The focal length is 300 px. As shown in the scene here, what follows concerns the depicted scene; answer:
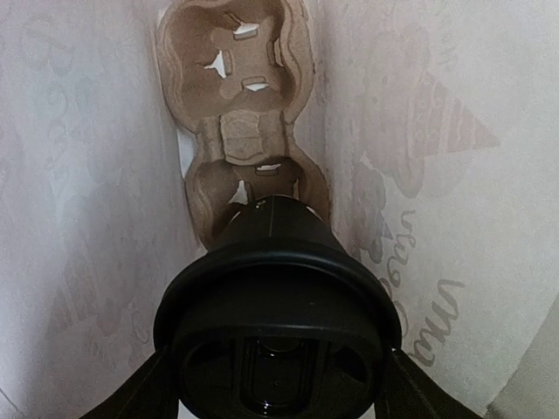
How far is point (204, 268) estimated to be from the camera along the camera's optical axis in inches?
3.32

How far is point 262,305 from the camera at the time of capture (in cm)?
7.4

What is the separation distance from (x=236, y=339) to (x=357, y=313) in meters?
0.035

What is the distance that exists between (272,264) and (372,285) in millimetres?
31

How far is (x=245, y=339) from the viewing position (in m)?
0.077

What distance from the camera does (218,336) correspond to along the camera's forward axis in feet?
0.232

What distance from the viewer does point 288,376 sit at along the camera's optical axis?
83 millimetres

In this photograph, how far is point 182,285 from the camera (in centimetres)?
8.5

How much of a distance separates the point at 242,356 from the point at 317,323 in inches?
0.96

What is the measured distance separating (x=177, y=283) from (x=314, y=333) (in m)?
0.043

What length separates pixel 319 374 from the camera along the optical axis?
0.079 metres

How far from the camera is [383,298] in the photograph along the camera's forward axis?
0.087 m

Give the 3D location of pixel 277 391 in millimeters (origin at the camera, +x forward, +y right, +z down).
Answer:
(83, 2, 58)

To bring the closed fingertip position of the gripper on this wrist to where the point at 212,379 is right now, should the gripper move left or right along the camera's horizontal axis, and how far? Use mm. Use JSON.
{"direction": "left", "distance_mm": 19}

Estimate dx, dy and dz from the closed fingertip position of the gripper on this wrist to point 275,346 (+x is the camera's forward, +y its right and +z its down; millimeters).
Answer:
(-13, 0, -11)

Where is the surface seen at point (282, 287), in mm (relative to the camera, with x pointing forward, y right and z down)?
(80, 3, 22)

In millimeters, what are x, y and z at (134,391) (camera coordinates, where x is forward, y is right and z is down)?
(59, -34, 45)

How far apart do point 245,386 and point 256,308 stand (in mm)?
30

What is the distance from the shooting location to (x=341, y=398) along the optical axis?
0.079 m

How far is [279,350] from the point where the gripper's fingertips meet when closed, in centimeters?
1.6
